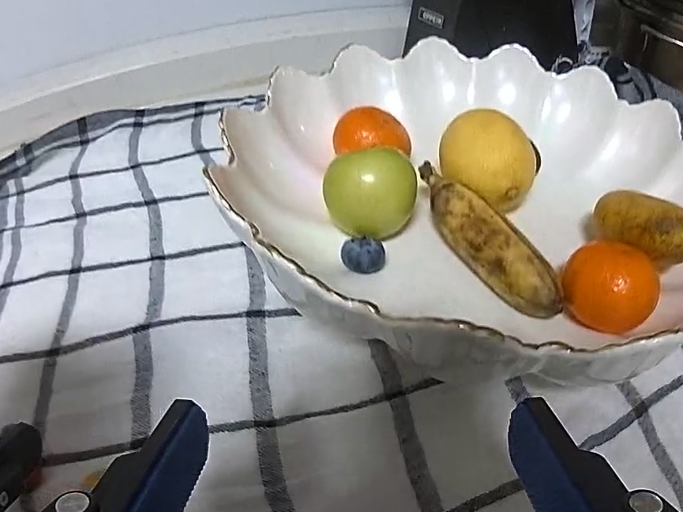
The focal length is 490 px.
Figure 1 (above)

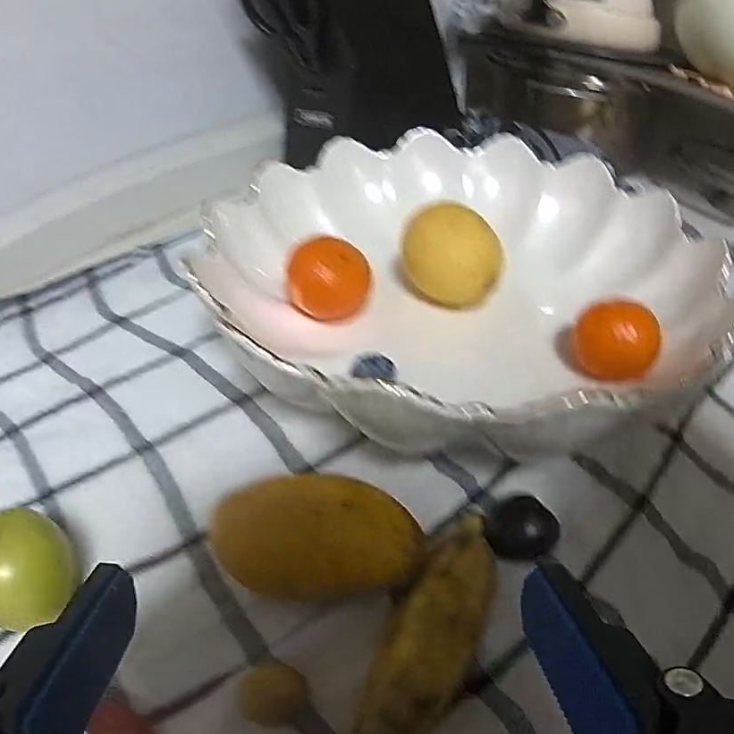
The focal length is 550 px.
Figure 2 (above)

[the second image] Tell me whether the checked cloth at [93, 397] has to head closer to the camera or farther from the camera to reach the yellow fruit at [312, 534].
closer

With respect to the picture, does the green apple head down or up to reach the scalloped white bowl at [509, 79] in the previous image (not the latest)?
up

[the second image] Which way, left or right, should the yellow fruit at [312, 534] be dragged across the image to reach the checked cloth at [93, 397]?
left

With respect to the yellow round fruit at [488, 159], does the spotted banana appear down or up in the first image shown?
down

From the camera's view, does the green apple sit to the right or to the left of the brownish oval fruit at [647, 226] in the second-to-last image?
left

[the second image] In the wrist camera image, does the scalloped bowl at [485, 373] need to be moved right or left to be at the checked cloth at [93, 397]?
left

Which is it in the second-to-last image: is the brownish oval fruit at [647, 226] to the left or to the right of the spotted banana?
right

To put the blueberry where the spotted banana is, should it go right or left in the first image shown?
right

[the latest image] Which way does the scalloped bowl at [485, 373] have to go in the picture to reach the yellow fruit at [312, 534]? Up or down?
down

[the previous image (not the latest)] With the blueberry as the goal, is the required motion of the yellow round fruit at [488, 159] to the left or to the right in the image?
left

